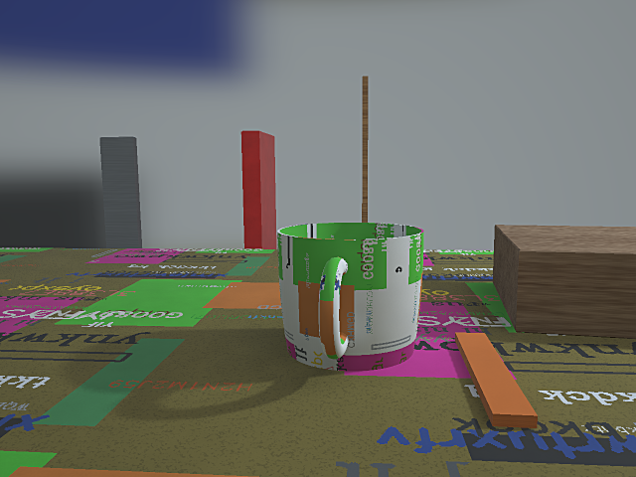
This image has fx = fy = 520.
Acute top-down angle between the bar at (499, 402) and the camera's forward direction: 7 degrees
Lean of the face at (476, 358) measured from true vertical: 90 degrees
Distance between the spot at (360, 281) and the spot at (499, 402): 9 cm
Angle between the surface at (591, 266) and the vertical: 0 degrees
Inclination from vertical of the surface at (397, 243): 0 degrees
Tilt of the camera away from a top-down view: 82 degrees
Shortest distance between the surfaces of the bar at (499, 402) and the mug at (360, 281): 3 cm
